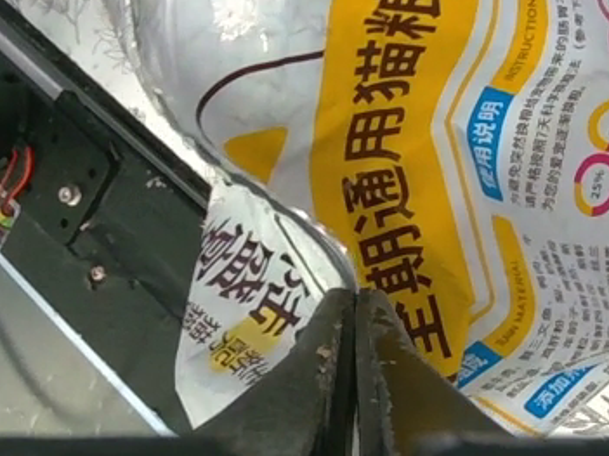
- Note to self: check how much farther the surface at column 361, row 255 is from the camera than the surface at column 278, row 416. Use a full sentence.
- The surface at column 361, row 255 is farther from the camera than the surface at column 278, row 416 by 80 mm.
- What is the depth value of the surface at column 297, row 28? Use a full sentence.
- The surface at column 297, row 28 is at a depth of 148 mm.
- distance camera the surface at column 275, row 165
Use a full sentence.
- The camera sees the surface at column 275, row 165 at a depth of 157 mm.
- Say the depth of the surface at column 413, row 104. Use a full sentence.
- The surface at column 413, row 104 sits 163 mm from the camera.
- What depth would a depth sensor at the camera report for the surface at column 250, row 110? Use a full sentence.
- Measured from the camera, the surface at column 250, row 110 is 152 mm away.
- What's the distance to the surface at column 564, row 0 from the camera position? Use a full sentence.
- Measured from the camera, the surface at column 564, row 0 is 177 mm away.
